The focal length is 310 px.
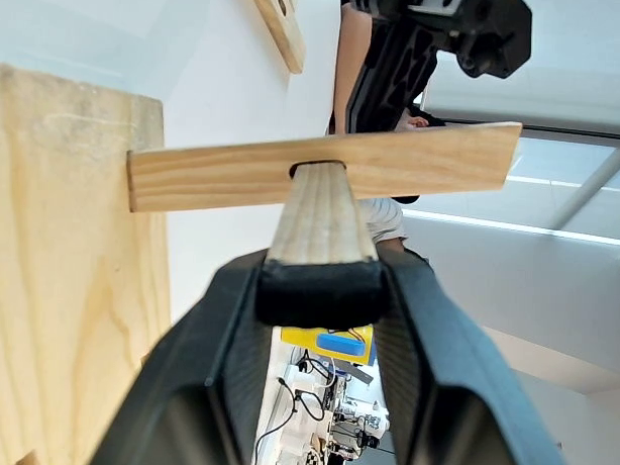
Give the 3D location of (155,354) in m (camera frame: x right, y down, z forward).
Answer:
(-0.030, 0.024, 0.060)

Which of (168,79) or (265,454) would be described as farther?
(265,454)

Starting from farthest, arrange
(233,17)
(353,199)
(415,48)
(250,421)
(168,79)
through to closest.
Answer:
(233,17)
(168,79)
(415,48)
(353,199)
(250,421)

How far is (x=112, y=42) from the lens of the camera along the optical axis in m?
0.177

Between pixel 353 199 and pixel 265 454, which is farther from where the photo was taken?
pixel 265 454

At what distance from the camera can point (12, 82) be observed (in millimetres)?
115

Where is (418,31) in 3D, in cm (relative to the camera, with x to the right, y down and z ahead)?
(5.4, -9.9, 15.5)

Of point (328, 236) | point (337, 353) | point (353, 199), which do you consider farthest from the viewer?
point (337, 353)

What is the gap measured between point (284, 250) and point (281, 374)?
2.431 ft

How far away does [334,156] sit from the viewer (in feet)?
0.530

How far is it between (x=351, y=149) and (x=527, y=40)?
0.374 feet

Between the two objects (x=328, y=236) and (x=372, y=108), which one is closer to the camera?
(x=328, y=236)

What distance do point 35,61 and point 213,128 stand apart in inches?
6.14

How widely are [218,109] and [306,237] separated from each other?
0.815ft

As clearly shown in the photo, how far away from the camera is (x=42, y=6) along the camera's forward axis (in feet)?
0.458

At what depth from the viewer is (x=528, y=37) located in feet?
0.550

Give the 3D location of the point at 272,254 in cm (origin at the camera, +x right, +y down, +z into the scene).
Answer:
(-1.0, 0.6, 8.3)

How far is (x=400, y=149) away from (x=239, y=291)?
0.124 metres

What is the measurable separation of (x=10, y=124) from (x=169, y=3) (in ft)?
0.500

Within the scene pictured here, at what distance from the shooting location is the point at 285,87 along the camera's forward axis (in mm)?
451

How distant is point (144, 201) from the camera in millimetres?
166

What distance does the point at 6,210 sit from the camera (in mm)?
116

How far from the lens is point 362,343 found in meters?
0.618
